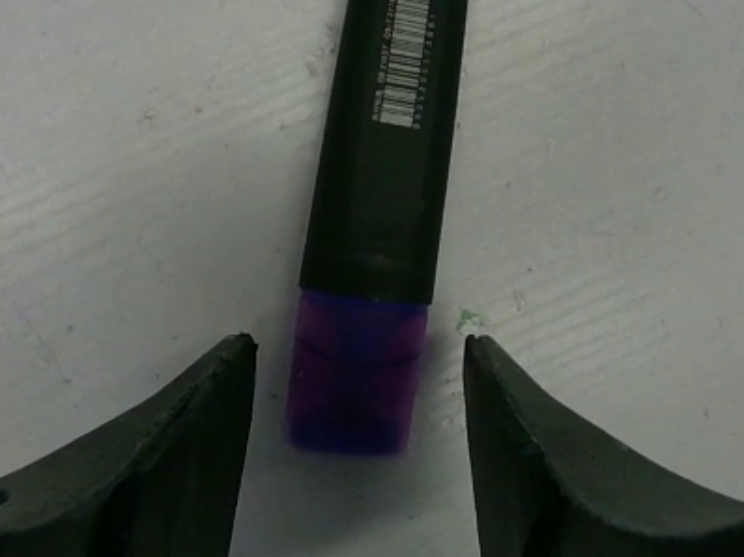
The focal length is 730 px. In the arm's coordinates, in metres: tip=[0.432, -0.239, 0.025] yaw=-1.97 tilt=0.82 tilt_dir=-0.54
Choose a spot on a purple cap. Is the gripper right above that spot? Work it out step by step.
Purple cap: at (357, 348)
Going straight down, the gripper lands at: (369, 344)
Error right in the picture: about -0.003 m
Error up in the picture: about 0.000 m
Picture right, in the arm's axes = (cos(yaw), sin(yaw)) = (cos(-1.97), sin(-1.97)) = (-0.389, -0.921)
Picture up, in the arm's axes = (-sin(yaw), cos(yaw)) = (0.921, -0.389)
Move = error right * picture right + error up * picture up = -0.003 * (-0.389, -0.921) + 0.000 * (0.921, -0.389) = (0.001, 0.003) m
New position = tip + move = (0.432, -0.239) + (0.001, 0.003) = (0.433, -0.236) m
Distance to move = sqrt(0.001^2 + 0.003^2) = 0.003 m
Lined up (within 0.02 m)? 0.003 < 0.02, so yes
